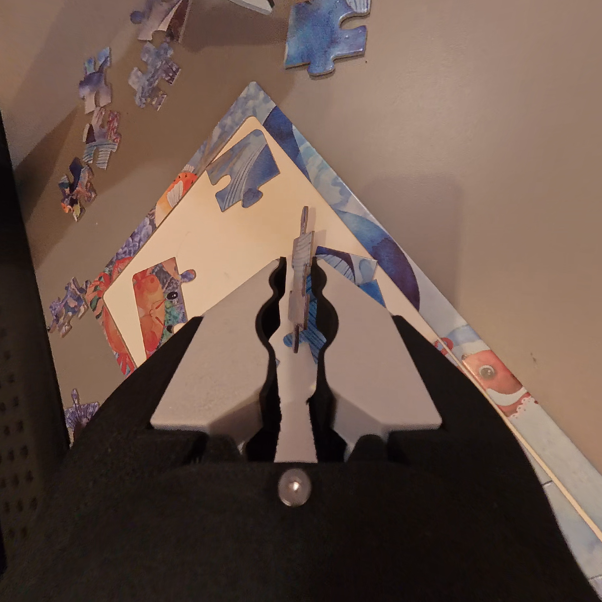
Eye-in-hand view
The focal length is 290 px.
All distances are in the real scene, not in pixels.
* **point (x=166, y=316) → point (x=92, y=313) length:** 9.0 cm
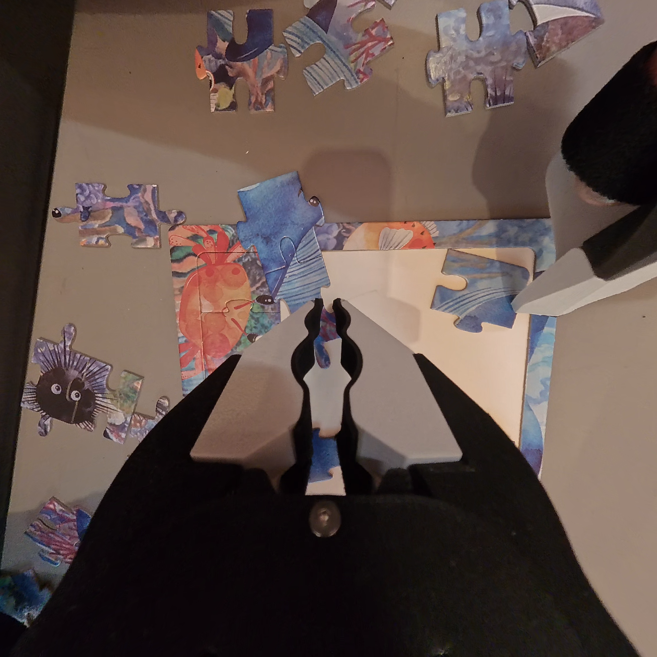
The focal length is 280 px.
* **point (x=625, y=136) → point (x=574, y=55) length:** 11.9 cm
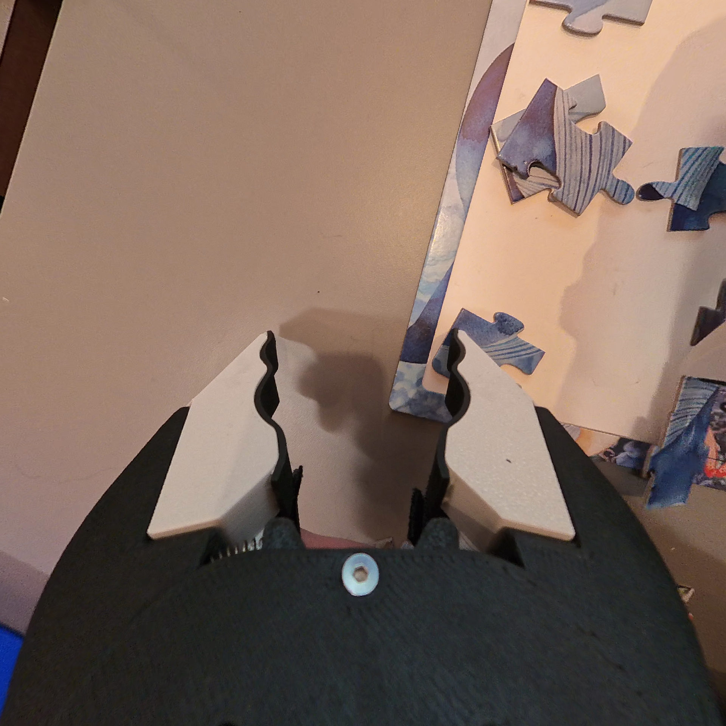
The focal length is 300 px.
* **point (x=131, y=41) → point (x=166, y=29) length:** 1.8 cm
